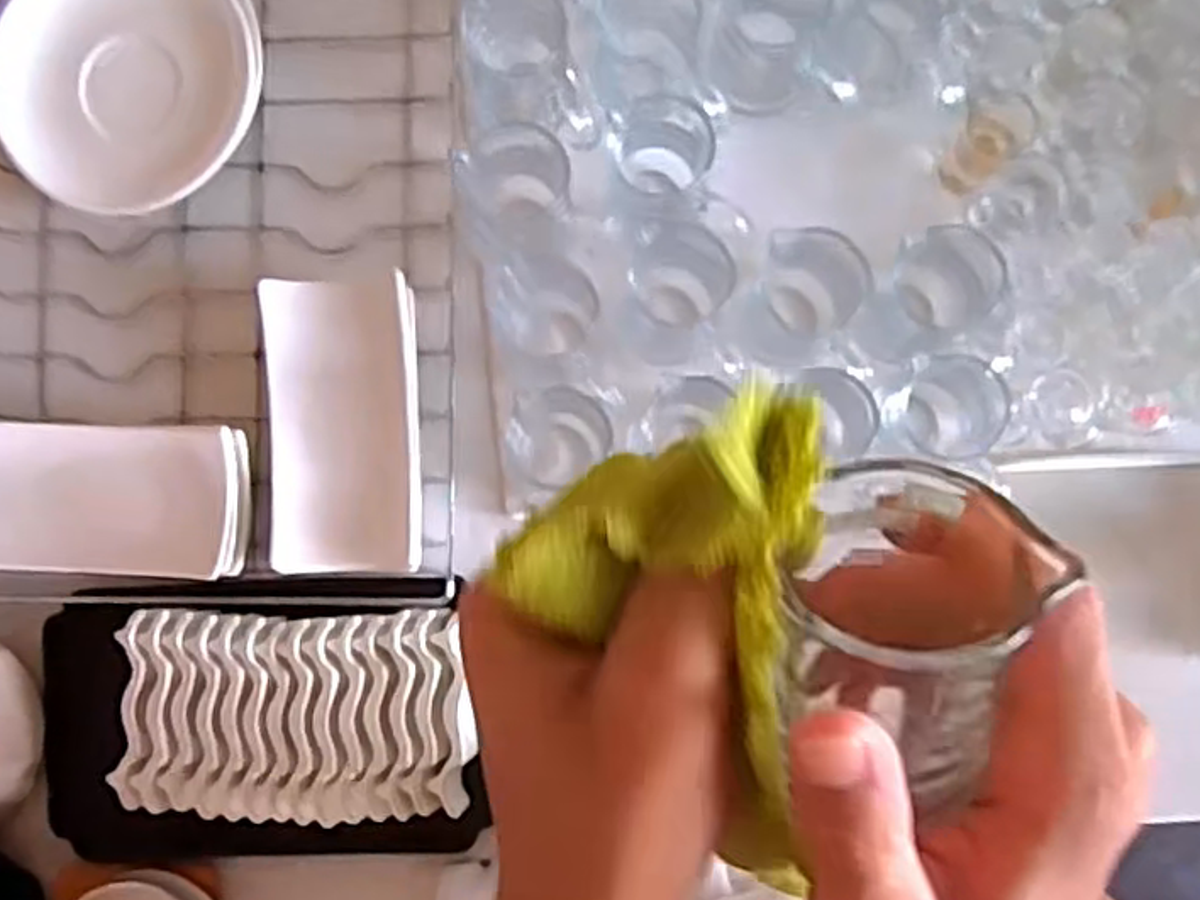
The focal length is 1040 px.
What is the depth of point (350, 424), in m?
0.522
